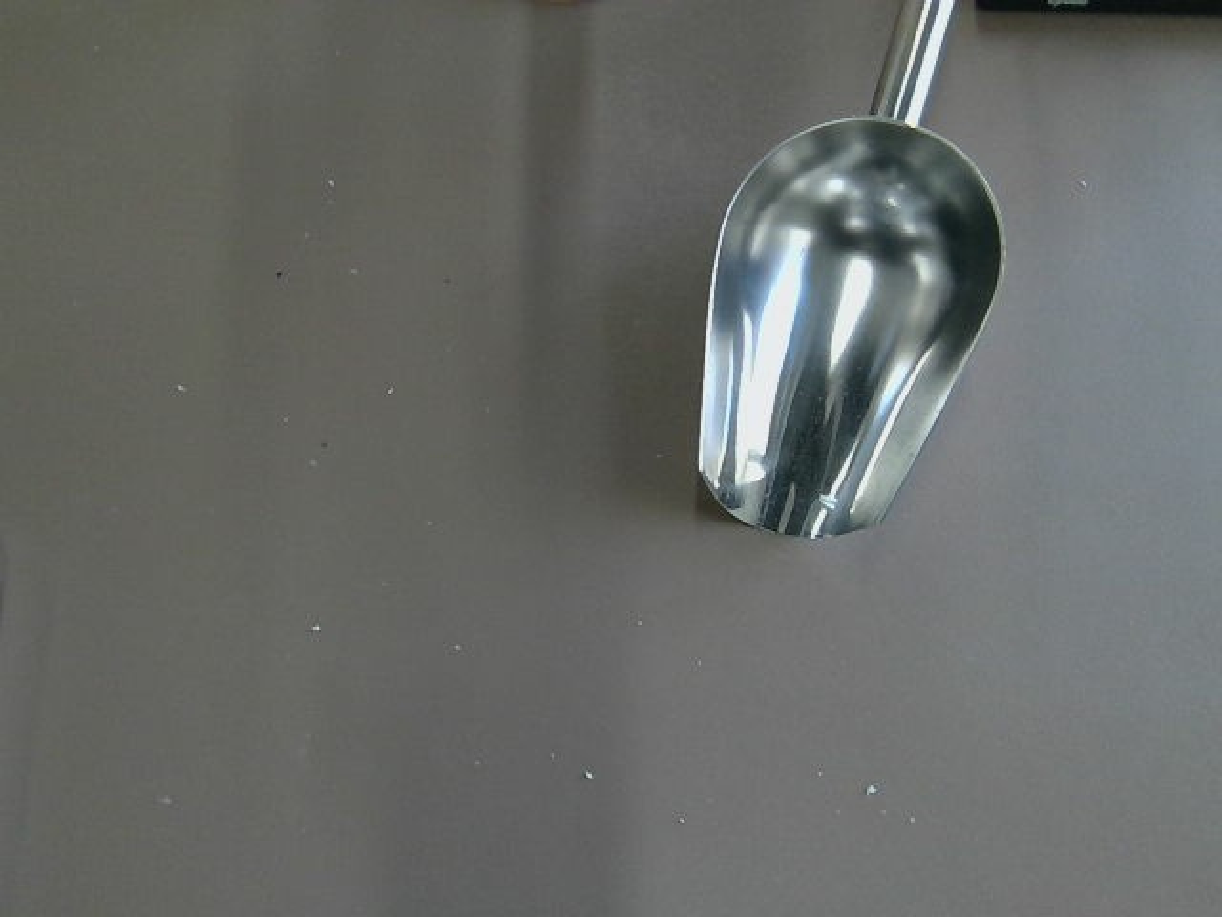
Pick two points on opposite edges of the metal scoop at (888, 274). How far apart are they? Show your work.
Physical span ~ 9.5 cm
Edge pixels: (725, 220), (989, 308)
Span in pixels = sqrt((989 - 725)**2 + (308 - 220)**2) = 278 px
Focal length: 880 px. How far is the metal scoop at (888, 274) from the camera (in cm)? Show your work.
Depth = focal length * physical span / span in pixels = 880 * 9.5 / 278 = 30.1 cm
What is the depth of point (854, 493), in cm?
31.1
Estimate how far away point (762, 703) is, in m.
0.326
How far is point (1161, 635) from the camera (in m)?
0.320
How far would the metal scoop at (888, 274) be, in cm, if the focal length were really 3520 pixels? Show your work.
Depth = focal length * physical span / span in pixels = 3520 * 9.5 / 278 = 120.3 cm
